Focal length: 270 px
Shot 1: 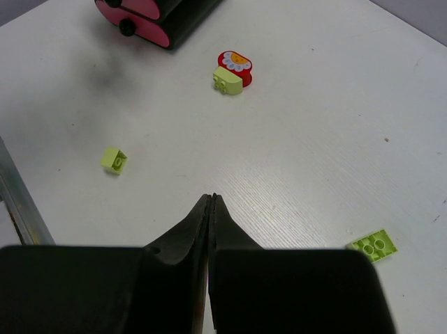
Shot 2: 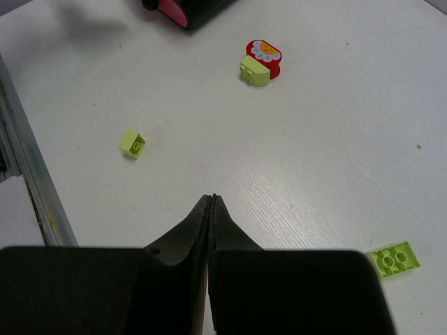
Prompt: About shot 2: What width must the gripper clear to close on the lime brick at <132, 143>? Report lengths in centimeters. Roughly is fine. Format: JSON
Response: {"value_cm": 4}

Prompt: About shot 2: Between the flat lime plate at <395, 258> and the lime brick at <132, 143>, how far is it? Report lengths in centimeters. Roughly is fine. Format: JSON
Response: {"value_cm": 37}

